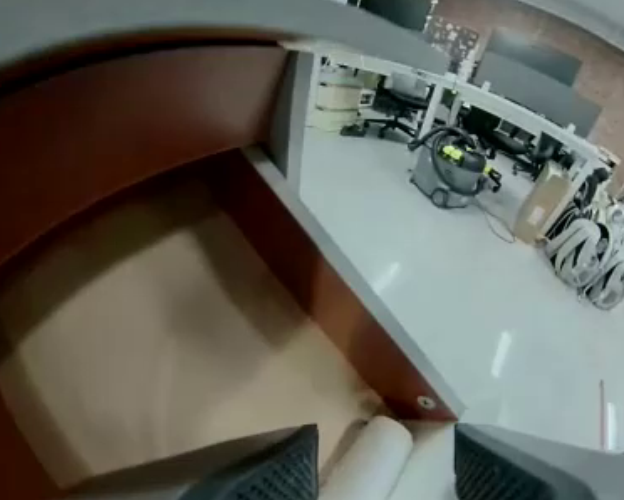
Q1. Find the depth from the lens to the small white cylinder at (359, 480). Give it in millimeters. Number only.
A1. 110

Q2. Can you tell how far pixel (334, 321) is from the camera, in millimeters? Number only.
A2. 155

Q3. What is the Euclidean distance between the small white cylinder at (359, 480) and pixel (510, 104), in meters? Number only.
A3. 1.969

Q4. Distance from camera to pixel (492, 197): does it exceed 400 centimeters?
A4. No

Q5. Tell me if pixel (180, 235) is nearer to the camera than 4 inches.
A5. No

